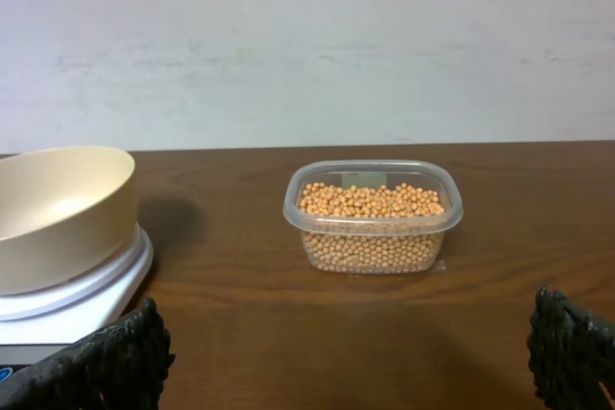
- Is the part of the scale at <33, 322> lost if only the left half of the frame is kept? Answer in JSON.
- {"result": "no"}
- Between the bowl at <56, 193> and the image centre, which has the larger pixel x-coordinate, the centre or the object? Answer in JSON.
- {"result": "the centre"}
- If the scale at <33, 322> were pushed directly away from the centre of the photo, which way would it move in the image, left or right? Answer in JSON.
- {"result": "left"}
